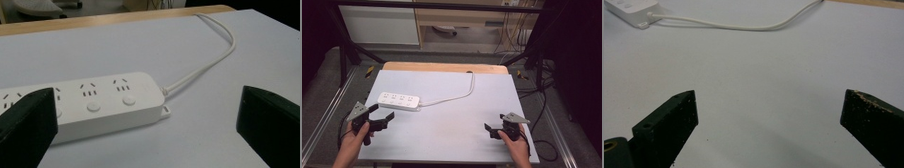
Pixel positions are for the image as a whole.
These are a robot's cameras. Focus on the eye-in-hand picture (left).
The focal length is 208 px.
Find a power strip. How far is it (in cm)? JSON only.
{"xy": [75, 106], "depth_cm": 22.8}
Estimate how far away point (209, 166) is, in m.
0.223
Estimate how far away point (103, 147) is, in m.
0.228
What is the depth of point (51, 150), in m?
0.220
